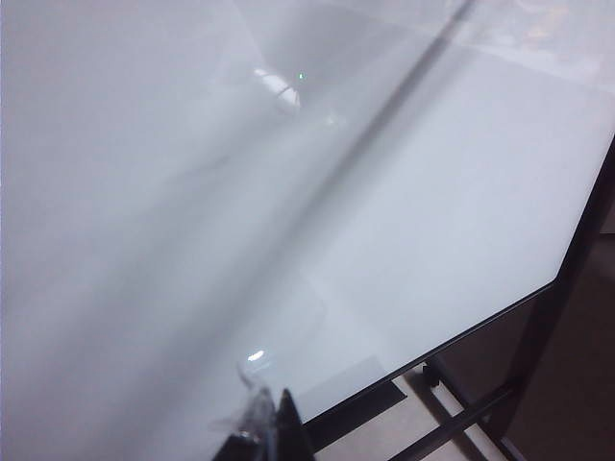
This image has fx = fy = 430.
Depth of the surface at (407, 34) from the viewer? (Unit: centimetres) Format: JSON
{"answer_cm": 30.0}

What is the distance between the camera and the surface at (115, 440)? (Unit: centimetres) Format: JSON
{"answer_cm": 39.5}

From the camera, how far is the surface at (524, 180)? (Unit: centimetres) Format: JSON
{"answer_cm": 47.8}

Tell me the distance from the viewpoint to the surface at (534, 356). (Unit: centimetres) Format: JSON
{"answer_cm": 84.8}

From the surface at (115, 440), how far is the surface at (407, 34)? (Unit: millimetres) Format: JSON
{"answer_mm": 416}

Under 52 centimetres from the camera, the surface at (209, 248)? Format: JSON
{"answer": true}

